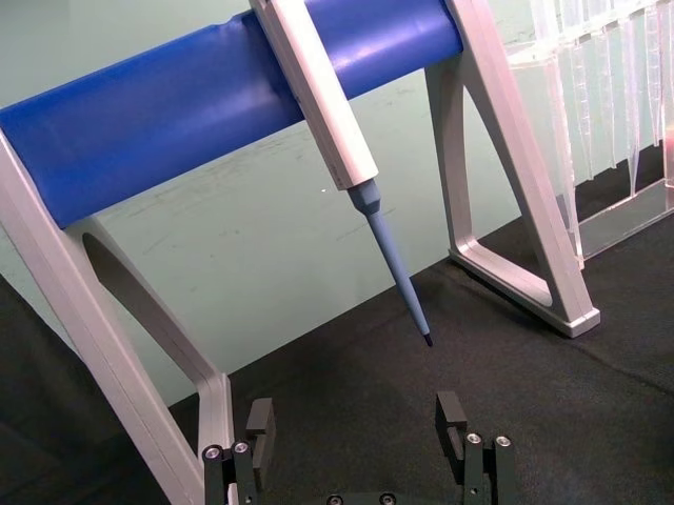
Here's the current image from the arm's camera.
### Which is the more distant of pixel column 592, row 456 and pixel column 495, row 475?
Pixel column 592, row 456

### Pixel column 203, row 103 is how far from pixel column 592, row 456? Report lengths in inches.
11.2 in

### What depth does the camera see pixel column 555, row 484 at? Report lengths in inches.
8.3 in

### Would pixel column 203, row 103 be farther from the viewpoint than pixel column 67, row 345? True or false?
False

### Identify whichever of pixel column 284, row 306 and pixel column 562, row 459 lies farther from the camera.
Pixel column 284, row 306

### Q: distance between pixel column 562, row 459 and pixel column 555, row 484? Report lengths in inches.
0.6 in

